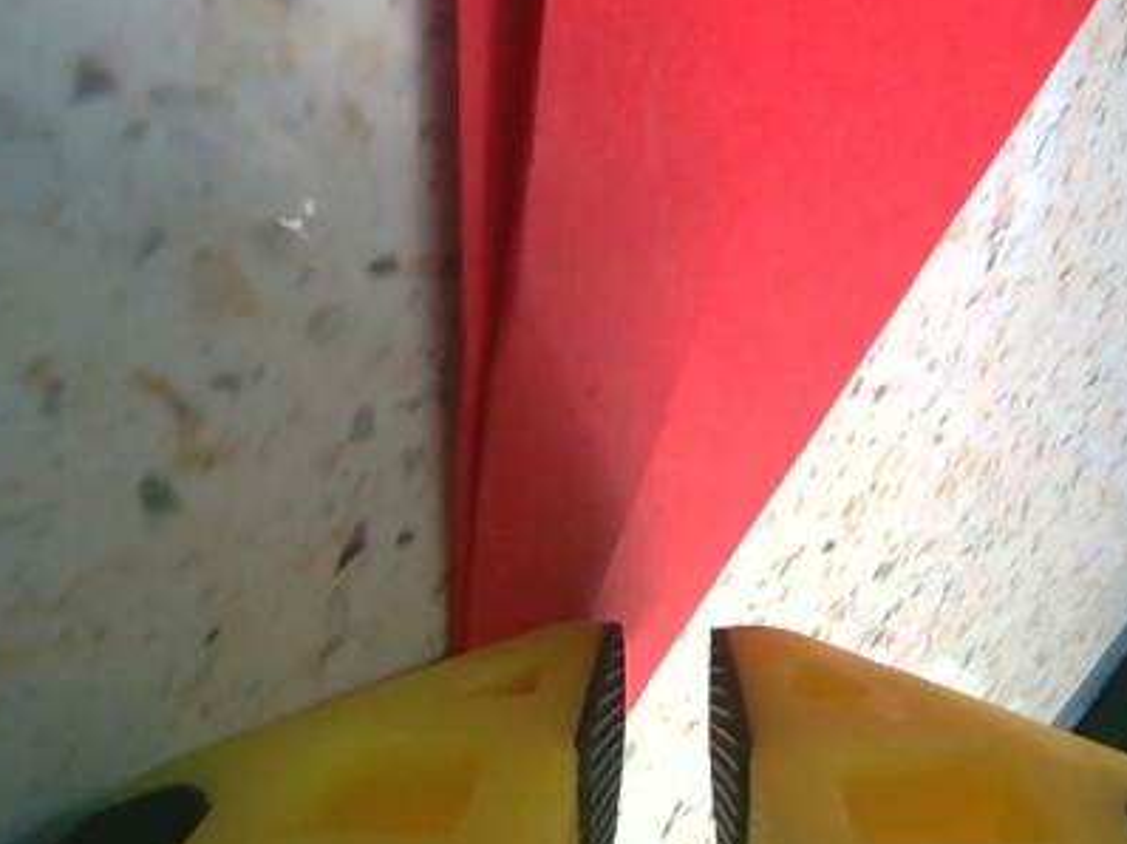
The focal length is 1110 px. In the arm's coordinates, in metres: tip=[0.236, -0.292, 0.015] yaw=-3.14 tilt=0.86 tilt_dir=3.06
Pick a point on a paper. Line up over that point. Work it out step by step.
Paper: at (734, 103)
Spot straight below the gripper: (605, 634)
Offset right in the image ≈ 0.012 m
Offset up in the image ≈ 0.046 m
Image right, in the arm's axes = (cos(yaw), sin(yaw)) = (cos(-3.14), sin(-3.14)) = (-1.000, -0.002)
Image up, in the arm's axes = (-sin(yaw), cos(yaw)) = (0.002, -1.000)
Move = offset right * image right + offset up * image up = 0.012 * (-1.000, -0.002) + 0.046 * (0.002, -1.000) = (-0.012, -0.046) m
Target = tip + move = (0.236, -0.292) + (-0.012, -0.046) = (0.224, -0.338) m
Length of the move = sqrt((-0.012)^2 + (-0.046)^2) = 0.048 m
Already lined up (within 0.02 m)? 0.048 >= 0.02, so no
